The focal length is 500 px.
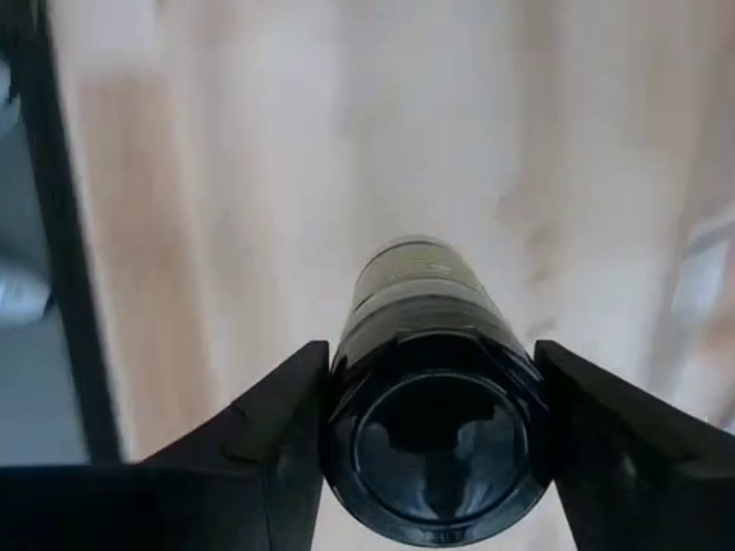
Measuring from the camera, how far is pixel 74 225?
0.823ft

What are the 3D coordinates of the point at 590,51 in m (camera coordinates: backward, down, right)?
(-0.230, -0.106, 0.106)

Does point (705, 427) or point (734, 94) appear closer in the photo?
point (705, 427)

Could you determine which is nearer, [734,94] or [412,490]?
[412,490]

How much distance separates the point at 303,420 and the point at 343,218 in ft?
0.581

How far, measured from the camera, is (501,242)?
24.3 cm

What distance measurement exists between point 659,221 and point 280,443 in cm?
23.8

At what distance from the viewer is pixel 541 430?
0.268 feet

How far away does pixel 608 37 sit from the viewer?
0.750 ft

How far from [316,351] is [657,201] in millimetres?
212

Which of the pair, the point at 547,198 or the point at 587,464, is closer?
the point at 587,464

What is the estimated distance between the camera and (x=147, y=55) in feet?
0.783

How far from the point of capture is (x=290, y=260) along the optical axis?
0.249 metres

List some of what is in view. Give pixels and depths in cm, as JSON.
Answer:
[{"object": "dark black-capped jar", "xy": [426, 384], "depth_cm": 8.0}]

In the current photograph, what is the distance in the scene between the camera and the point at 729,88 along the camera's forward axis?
0.752 ft

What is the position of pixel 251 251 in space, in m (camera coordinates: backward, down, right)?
(-0.249, -0.012, -0.057)

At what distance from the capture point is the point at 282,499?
6.7 centimetres

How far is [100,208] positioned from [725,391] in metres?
0.332
